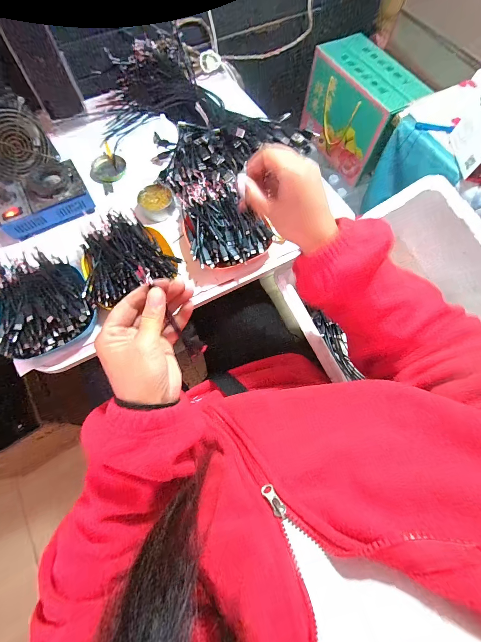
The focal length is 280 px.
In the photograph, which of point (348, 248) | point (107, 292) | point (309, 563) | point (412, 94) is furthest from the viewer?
point (412, 94)

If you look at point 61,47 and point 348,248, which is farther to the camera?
point 61,47

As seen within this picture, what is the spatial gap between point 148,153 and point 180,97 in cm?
18.3

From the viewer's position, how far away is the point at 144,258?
1.394 ft

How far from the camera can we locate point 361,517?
199 mm

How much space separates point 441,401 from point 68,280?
0.488 m

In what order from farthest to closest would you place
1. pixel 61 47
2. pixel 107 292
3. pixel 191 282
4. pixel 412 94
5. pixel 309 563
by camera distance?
pixel 412 94
pixel 61 47
pixel 191 282
pixel 107 292
pixel 309 563

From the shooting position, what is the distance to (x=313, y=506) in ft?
0.715

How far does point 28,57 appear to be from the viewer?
520mm

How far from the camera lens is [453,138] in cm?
55.2

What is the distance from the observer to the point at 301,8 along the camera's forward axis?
2.203 feet

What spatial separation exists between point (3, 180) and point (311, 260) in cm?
59.5

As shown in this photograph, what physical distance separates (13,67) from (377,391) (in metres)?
0.817

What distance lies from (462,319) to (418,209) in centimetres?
35.3

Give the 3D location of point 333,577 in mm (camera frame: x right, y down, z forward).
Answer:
(61, 168, 184)

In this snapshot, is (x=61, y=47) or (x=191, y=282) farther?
(x=61, y=47)

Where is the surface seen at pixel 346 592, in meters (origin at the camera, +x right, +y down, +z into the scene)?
(0.067, 0.170, 0.176)

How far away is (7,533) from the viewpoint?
40.46 inches

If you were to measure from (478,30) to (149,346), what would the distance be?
0.935 m

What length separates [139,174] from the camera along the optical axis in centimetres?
55.7

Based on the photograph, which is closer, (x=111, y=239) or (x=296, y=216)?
(x=296, y=216)

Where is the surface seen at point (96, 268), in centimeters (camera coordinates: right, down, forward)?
(-21.4, -7.8, 41.5)

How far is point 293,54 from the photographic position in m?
0.824
